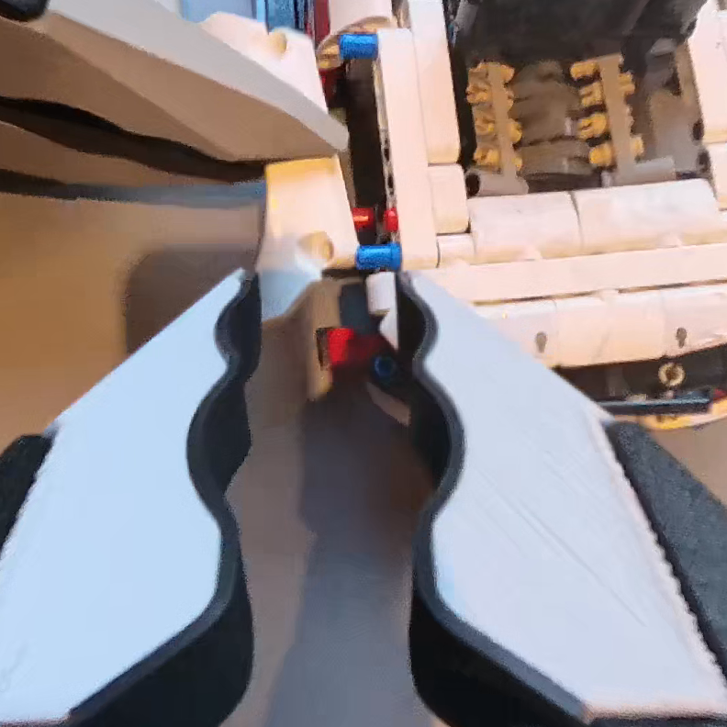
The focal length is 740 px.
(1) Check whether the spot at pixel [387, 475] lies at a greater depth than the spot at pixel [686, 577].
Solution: yes
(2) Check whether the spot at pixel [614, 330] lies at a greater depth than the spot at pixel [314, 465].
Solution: no
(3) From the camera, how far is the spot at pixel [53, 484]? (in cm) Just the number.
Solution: 8.5
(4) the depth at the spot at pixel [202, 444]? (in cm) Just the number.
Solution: 9.3
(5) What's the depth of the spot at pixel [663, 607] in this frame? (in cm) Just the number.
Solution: 7.4
